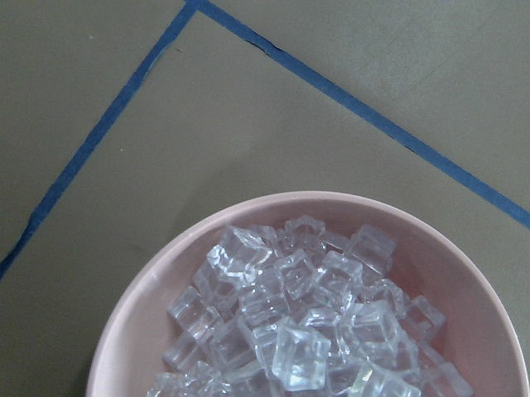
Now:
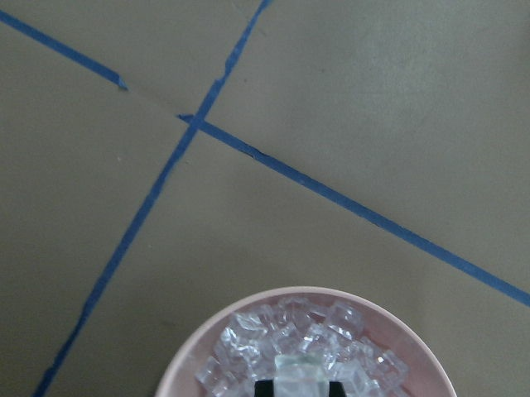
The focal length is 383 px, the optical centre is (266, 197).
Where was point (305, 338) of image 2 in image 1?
[319, 270]
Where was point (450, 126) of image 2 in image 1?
[512, 38]
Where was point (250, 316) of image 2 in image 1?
[249, 233]
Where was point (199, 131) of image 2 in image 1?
[197, 11]
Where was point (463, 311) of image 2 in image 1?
[505, 264]
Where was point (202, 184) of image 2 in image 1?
[196, 79]
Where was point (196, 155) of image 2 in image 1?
[191, 42]
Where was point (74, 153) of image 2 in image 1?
[34, 23]
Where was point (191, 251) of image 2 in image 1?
[175, 161]
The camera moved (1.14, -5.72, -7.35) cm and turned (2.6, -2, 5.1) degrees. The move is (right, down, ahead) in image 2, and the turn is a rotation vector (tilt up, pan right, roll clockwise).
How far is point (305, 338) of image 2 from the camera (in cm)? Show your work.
In image 1: (319, 270)
Lens distortion: small
Corrected for the turn = (319, 270) rotated by (-2.6, 2, -5.1) degrees = (340, 283)
Parallax in y = 283 − 338 = -55 px
Pixels from centre = 283 − 197 = 86 px
Depth = (focal length × move down − pixels from centre × move ahead) / parallax = (383 × (-5.72) − 86 × (-7.35)) / (-55) = (-2190.76 − (-632.1)) / (-55) = -1558.66 / (-55) = 28.3 cm
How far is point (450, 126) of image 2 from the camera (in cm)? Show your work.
In image 1: (512, 38)
Lens distortion: small
Corrected for the turn = (512, 38) rotated by (-2.6, 2, -5.1) degrees = (512, 33)
Parallax in y = 33 − 126 = -93 px
Pixels from centre = 33 − 197 = -164 px
Depth = (focal length × move down − pixels from centre × move ahead) / parallax = (383 × (-5.72) − (-164) × (-7.35)) / (-93) = (-2190.76 − 1205.4) / (-93) = -3396.16 / (-93) = 36.5 cm
